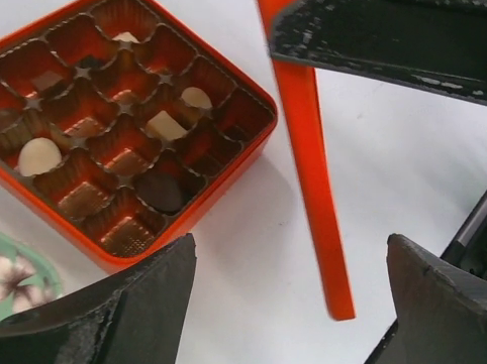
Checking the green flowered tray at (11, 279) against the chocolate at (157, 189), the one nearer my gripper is the chocolate.
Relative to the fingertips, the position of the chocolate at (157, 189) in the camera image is higher.
